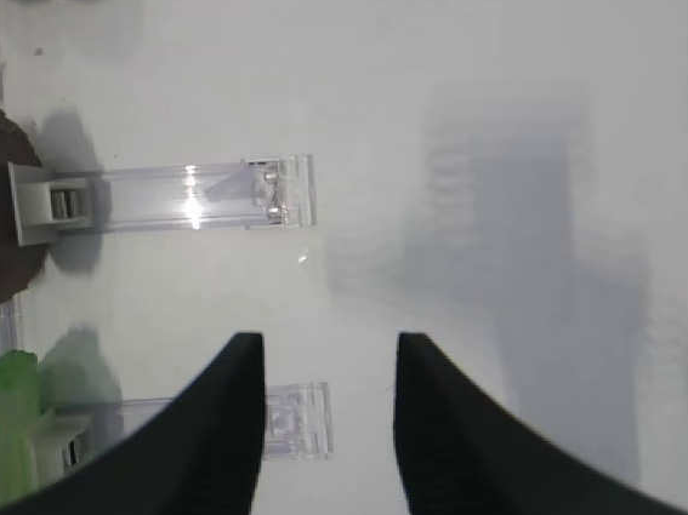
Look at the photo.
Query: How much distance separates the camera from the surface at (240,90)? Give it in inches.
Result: 12.3 in.
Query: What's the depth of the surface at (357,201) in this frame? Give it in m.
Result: It's 0.317 m away.
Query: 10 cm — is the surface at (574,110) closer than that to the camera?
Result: No.
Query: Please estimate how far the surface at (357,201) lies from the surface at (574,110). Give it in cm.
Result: About 12.3 cm.
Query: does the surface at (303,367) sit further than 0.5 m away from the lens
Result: No.
